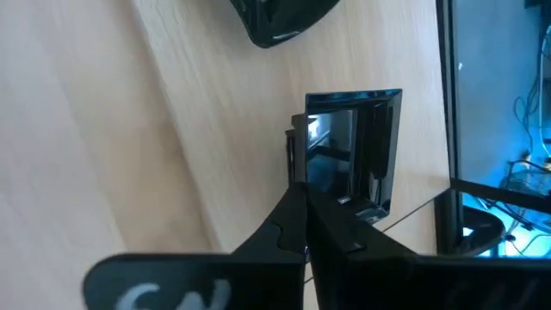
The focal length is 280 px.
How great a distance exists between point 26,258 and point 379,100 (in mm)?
195

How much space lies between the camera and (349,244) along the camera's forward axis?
6.2 centimetres

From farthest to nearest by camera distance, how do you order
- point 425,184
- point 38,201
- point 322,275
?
point 425,184, point 38,201, point 322,275

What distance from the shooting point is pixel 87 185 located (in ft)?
0.501

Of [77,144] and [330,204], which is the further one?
[77,144]

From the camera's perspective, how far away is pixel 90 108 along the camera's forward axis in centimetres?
15.3

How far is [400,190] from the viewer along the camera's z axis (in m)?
0.249

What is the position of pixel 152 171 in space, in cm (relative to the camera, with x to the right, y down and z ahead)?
(-7.4, 1.1, 16.7)

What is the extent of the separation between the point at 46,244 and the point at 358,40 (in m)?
0.241

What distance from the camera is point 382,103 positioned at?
136mm

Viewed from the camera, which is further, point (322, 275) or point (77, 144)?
point (77, 144)

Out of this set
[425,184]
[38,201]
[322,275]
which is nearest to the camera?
[322,275]

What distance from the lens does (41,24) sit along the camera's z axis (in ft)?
0.469

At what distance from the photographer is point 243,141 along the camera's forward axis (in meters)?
0.176

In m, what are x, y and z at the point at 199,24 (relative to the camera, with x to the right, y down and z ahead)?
(-0.044, -0.076, 0.163)

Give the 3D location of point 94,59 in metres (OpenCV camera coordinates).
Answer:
(-0.100, -0.052, 0.153)

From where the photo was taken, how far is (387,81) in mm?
232

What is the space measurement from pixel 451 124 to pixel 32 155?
1.112ft

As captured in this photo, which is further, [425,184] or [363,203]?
[425,184]

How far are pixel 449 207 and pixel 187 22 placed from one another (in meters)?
0.311

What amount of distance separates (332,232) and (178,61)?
0.134 metres

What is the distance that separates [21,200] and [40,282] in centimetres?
4.4

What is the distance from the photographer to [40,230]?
0.469 feet
